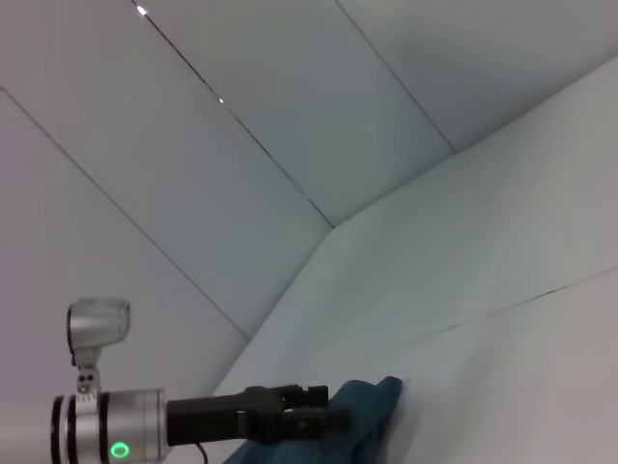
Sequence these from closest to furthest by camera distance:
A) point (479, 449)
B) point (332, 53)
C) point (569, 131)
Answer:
point (479, 449) < point (569, 131) < point (332, 53)

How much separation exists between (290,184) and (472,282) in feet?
2.594

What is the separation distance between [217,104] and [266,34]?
221 mm

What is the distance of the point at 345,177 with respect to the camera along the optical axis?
132.7 cm

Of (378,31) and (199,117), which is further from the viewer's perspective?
(199,117)

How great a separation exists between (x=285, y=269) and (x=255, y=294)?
0.106 metres

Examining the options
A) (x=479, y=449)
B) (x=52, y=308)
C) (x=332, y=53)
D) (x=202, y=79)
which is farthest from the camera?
(x=202, y=79)

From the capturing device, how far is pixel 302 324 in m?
1.008

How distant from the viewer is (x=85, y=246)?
104.3 centimetres

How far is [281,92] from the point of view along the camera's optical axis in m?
1.251

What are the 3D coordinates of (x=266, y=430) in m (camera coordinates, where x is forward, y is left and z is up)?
(0.454, 0.037, -0.151)

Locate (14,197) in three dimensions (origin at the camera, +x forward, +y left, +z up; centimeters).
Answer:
(99.4, 50.4, 6.3)

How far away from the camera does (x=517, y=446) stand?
1.352 ft

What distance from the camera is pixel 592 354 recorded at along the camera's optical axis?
0.431 meters

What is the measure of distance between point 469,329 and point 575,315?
123 millimetres

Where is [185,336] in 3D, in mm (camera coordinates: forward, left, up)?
(1104, 242, -192)

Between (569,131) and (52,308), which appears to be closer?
(569,131)

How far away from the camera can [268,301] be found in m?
1.252

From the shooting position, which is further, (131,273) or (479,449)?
(131,273)

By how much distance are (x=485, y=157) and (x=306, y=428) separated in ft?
2.279

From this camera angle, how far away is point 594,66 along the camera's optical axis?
3.153 feet

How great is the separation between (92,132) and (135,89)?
146 mm

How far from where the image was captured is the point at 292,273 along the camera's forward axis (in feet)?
4.322
